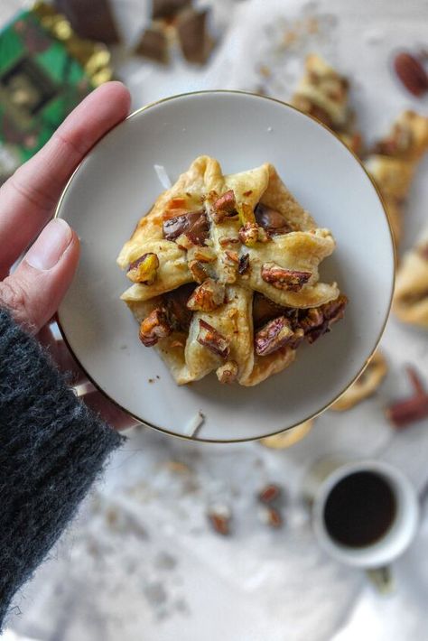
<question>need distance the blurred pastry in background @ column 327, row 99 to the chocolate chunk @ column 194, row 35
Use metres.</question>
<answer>0.079m</answer>
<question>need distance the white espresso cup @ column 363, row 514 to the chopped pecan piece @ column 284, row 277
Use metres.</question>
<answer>0.175m</answer>
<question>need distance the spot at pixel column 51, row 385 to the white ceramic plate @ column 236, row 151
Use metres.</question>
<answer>0.131m</answer>
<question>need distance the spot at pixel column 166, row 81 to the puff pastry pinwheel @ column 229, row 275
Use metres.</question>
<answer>0.171m</answer>
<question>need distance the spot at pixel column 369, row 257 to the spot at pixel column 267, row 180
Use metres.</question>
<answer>0.059m</answer>
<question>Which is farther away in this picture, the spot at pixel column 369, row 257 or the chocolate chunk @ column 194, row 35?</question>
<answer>the chocolate chunk @ column 194, row 35</answer>
